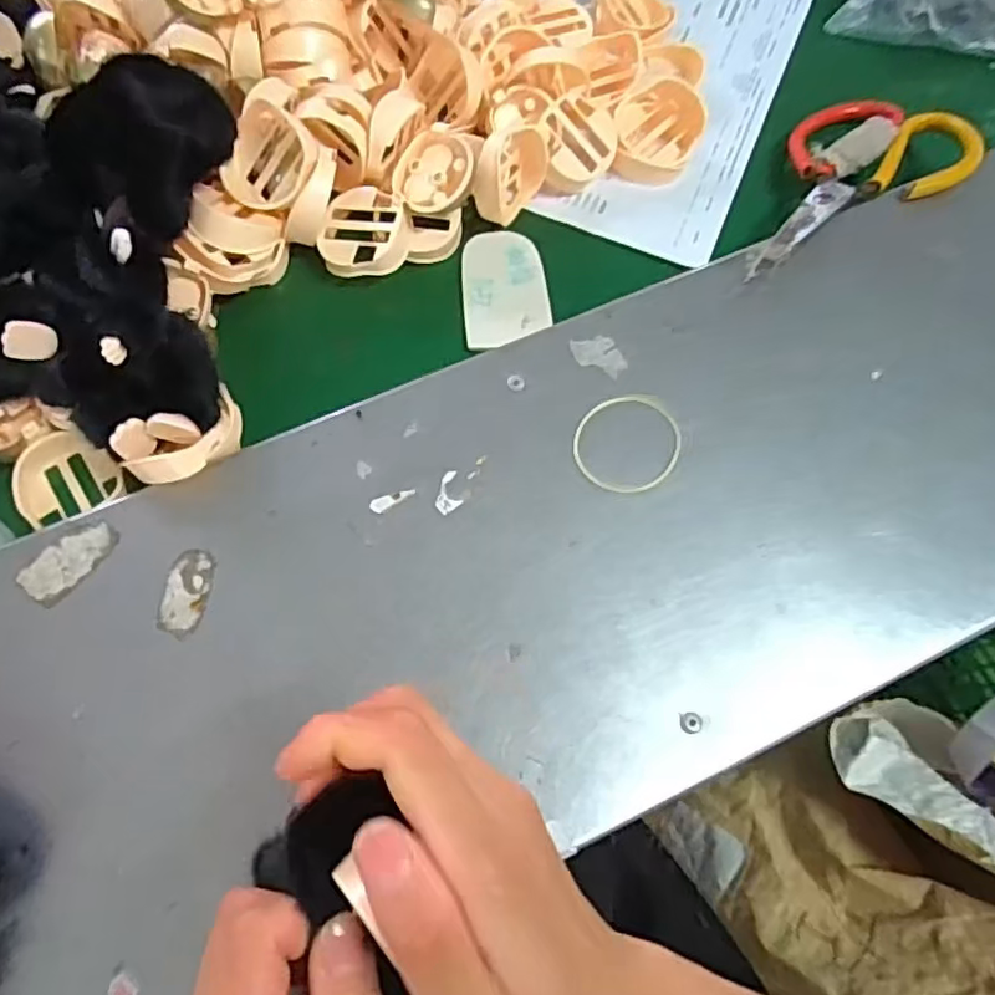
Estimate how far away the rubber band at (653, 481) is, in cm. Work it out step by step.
Edge pixels: (571, 444), (683, 444)
True size ≈ 5.9 cm
Size in pixels = 683 − 571 = 112 px
Focal length ≈ 750 px
Depth = focal length × true size ÷ size in pixels = 750 × 5.9 ÷ 112 = 39.5 cm
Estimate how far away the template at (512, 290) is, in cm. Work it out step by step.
Edge pixels: (497, 230), (497, 348)
True size ≈ 7.2 cm
Size in pixels = 348 − 230 = 118 px
Depth = focal length × true size ÷ size in pixels = 750 × 7.2 ÷ 118 = 45.8 cm
